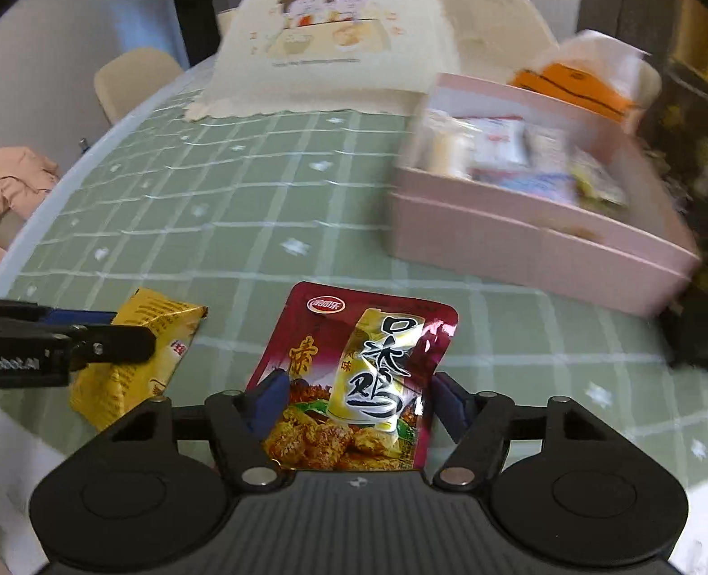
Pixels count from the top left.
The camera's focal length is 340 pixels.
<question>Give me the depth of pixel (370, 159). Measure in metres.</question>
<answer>about 0.286 metres</answer>
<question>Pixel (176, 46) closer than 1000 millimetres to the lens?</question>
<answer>no</answer>
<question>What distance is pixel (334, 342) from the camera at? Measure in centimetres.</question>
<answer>about 13.3 centimetres</answer>
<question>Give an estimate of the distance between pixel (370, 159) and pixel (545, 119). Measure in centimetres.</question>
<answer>about 18.4 centimetres</answer>
